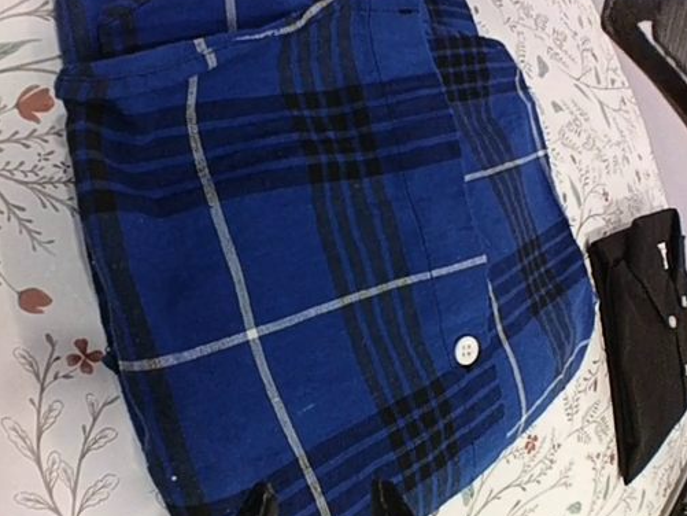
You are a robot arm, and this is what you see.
Does the point at (396, 54) or the point at (471, 40) sit farther from the camera?
Answer:
The point at (471, 40)
How far is the point at (211, 177) to the point at (327, 10)?
Answer:
79 millimetres
How long would a straight line from the point at (396, 54) to the point at (471, 40) be?
Answer:
96 millimetres
i need the depth for the point at (593, 323)
Answer:
282 millimetres
Looking at this photo, what's the depth of the point at (211, 177)?
Answer:
142 millimetres
Estimate the distance from the camera to the point at (579, 220).
Answer:
352 millimetres
